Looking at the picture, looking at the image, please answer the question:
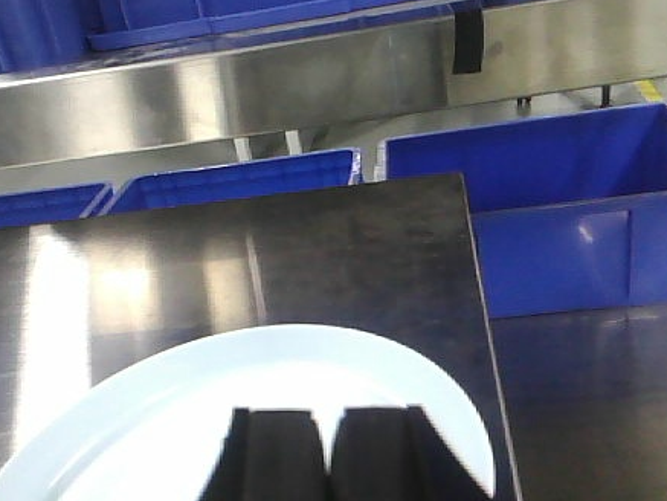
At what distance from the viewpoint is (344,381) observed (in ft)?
1.081

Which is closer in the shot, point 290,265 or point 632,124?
point 290,265

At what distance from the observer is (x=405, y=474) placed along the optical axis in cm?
9.6

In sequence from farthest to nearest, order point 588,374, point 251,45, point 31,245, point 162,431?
point 588,374 → point 31,245 → point 251,45 → point 162,431

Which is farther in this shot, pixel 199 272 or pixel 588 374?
pixel 588 374

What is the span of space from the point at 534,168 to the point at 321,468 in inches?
45.06

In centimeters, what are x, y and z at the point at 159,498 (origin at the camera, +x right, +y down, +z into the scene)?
(-6.6, 9.4, 28.8)

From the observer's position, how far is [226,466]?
3.87 inches

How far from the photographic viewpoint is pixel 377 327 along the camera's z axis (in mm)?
373

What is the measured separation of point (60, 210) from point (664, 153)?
3.059 ft

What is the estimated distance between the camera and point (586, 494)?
790 mm

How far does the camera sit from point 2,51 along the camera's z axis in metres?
0.622

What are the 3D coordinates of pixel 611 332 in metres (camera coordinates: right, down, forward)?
(0.373, 0.110, 1.036)

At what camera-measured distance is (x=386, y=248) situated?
444 millimetres

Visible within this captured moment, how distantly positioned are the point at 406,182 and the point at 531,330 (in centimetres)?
62.1

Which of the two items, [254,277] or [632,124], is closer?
[254,277]

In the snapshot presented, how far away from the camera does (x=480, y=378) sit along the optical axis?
328 millimetres

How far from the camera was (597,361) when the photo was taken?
98.9cm

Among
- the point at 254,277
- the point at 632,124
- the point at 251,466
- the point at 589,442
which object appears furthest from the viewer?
the point at 632,124

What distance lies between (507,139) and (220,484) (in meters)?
1.132

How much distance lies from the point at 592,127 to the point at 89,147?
854 mm

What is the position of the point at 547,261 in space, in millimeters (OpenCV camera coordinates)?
(288, 16, 1038)

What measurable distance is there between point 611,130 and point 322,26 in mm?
774
